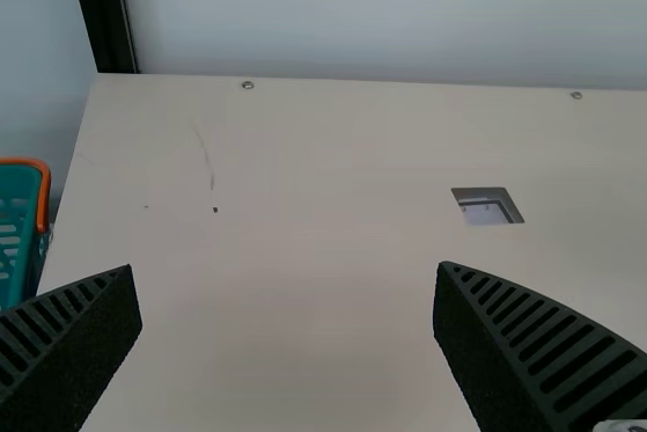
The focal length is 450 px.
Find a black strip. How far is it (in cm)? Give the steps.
Pixel: (108, 20)
Edge pixels: (91, 40), (130, 32)
Apparent size = √((130 - 91)² + (40 - 32)²) = 40 px
Physical size ≈ 4.2 cm
Distance = focal length × physical size / apparent size = 450 × 4.2 / 40 = 47.2 cm
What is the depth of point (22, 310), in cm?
9.8
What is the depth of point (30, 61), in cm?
51.7
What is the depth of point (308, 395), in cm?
30.3
